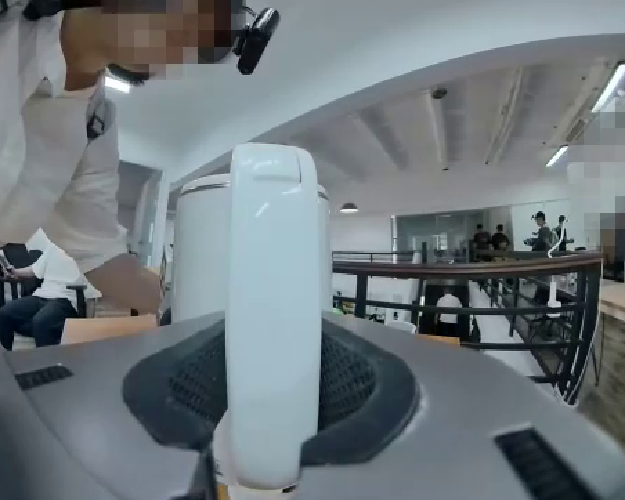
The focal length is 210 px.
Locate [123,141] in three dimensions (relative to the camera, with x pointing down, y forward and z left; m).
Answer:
(-1.670, 2.230, 3.049)

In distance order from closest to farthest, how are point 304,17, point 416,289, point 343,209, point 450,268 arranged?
point 450,268 → point 304,17 → point 416,289 → point 343,209

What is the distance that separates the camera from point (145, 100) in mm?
2248

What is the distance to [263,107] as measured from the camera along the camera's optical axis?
1.766m

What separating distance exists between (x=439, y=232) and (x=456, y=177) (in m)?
1.713

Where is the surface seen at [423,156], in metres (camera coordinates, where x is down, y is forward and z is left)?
(-2.453, 5.290, -3.212)

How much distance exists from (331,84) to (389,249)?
5965 mm

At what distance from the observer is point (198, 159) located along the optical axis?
2.512 meters

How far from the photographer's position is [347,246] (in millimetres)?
7420

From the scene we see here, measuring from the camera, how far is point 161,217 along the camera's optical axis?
2923 millimetres

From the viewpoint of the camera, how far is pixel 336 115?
149.1 cm

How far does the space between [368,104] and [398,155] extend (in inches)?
183.00

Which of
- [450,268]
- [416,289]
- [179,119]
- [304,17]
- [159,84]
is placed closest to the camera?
[450,268]

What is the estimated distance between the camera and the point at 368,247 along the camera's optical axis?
278.78 inches

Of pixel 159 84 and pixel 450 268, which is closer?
pixel 450 268

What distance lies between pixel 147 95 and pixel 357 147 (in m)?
4.778

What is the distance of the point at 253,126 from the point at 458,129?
4.548m

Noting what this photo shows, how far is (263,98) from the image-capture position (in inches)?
69.84

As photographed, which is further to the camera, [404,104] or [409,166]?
[409,166]

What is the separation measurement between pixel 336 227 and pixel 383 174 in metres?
2.436

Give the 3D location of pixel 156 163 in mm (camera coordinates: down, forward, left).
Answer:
(-1414, 2744, 2654)

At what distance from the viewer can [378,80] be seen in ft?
3.678

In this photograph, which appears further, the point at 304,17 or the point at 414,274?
the point at 304,17
